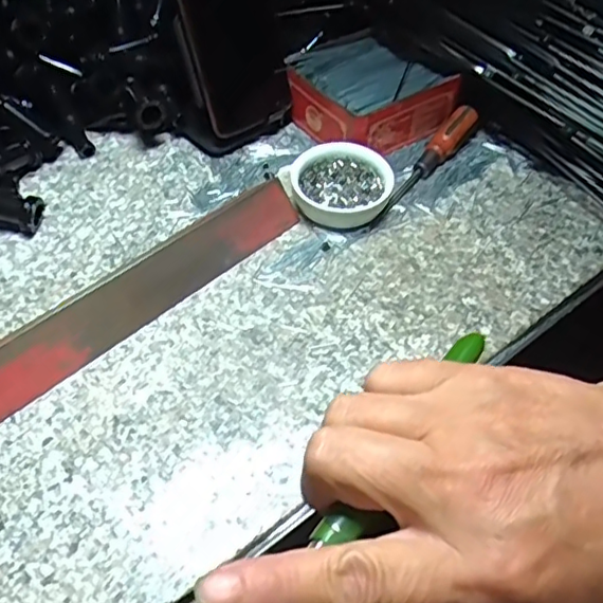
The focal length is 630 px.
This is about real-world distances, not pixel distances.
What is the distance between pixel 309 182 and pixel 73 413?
0.23 m

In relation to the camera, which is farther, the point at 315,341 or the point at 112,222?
the point at 112,222

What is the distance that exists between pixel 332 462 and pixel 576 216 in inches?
14.63

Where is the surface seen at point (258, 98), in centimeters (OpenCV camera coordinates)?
(-3.4, -16.0, 49.9)

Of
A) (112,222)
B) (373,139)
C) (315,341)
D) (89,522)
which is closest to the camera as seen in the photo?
(89,522)

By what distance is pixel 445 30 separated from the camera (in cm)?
52.4

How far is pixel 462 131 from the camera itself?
50.0 cm

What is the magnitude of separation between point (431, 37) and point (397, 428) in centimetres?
43.1

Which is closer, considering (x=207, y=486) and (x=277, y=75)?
(x=207, y=486)

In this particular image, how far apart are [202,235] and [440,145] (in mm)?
210

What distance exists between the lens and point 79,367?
0.37 m

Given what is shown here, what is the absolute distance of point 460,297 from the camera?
42.0 centimetres

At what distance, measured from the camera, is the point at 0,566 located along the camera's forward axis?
299 mm

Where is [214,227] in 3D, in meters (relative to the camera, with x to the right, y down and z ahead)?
(-0.057, -0.048, 0.414)

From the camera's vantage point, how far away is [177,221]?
0.46 metres

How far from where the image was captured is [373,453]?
7.23 inches

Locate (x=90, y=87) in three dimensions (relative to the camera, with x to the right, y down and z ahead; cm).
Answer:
(-16.8, -17.1, 50.1)

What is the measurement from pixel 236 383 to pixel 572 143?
314 mm

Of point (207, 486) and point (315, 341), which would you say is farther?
point (315, 341)

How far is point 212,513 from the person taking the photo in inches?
12.55

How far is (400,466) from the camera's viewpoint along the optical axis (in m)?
0.18

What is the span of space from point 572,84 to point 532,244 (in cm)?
13.7

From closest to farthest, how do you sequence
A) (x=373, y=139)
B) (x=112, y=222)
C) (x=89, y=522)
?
(x=89, y=522) < (x=112, y=222) < (x=373, y=139)
